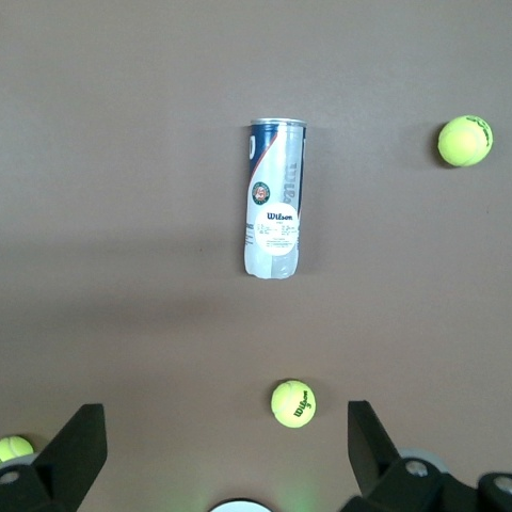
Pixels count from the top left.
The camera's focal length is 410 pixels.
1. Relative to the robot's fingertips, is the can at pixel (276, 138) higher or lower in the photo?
Higher
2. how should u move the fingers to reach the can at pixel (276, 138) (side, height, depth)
Right 4.2 cm, up 16.7 cm, forward 37.4 cm
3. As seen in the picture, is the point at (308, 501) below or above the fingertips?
Below
